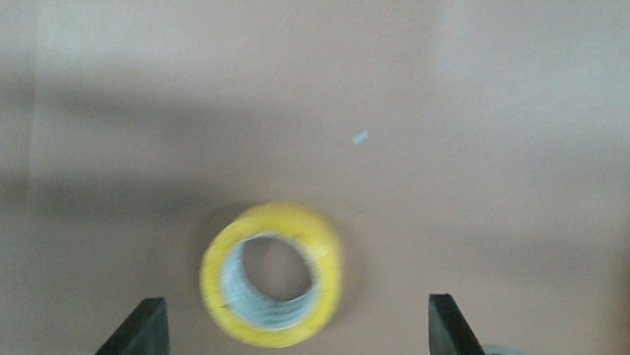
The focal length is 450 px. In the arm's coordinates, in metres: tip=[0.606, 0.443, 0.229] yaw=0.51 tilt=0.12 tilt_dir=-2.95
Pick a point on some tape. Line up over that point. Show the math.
Tape: at (271, 274)
Spot straight below the gripper: (343, 187)
Gap right in the image ≈ -0.067 m
Gap up in the image ≈ -0.081 m
Image right, in the arm's axes = (cos(yaw), sin(yaw)) = (cos(0.51), sin(0.51)) = (0.873, 0.488)
Image up, in the arm's axes = (-sin(yaw), cos(yaw)) = (-0.488, 0.873)
Move = gap right * image right + gap up * image up = -0.067 * (0.873, 0.488) + (-0.081) * (-0.488, 0.873) = (-0.019, -0.103) m
Target = tip + move = (0.606, 0.443) + (-0.019, -0.103) = (0.587, 0.340) m
Distance to move = sqrt((-0.019)^2 + (-0.103)^2) = 0.105 m
Lined up before the move (within 0.02 m)? 0.105 >= 0.02, so no
